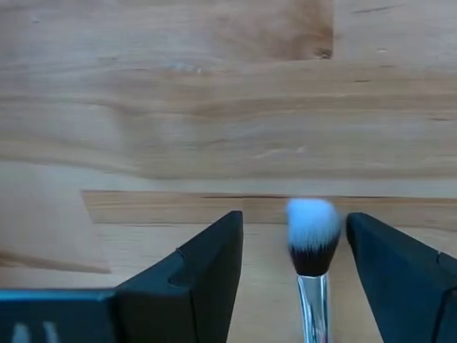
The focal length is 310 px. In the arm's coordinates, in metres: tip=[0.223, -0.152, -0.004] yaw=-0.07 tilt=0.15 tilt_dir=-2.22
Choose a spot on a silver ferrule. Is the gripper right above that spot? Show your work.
Silver ferrule: pixel (314, 296)
Going straight down, the gripper lands at: (303, 228)
Gap right in the image ≈ 0.005 m
Gap up in the image ≈ -0.026 m
Image right, in the arm's axes = (cos(yaw), sin(yaw)) = (cos(-0.07), sin(-0.07)) = (0.998, -0.070)
Image up, in the arm's axes = (-sin(yaw), cos(yaw)) = (0.070, 0.998)
Move = gap right × image right + gap up × image up = 0.005 × (0.998, -0.070) + (-0.026) × (0.070, 0.998) = (0.003, -0.026) m
Goal = tip + move = (0.223, -0.152) + (0.003, -0.026) = (0.226, -0.178) m
Distance to move = √(0.003² + (-0.026)²) = 0.026 m
Lined up (within 0.02 m)? 0.026 ≥ 0.02, so no
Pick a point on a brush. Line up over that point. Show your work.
Brush: pixel (314, 219)
Going straight down, the gripper lands at: (303, 228)
Gap right in the image ≈ 0.004 m
Gap up in the image ≈ 0.006 m
Image right, in the arm's axes = (cos(yaw), sin(yaw)) = (cos(-0.07), sin(-0.07)) = (0.998, -0.070)
Image up, in the arm's axes = (-sin(yaw), cos(yaw)) = (0.070, 0.998)
Move = gap right × image right + gap up × image up = 0.004 × (0.998, -0.070) + 0.006 × (0.070, 0.998) = (0.004, 0.006) m
Goal = tip + move = (0.223, -0.152) + (0.004, 0.006) = (0.227, -0.146) m
Distance to move = √(0.004² + 0.006²) = 0.007 m
Lined up already (within 0.02 m)? 0.007 < 0.02, so yes
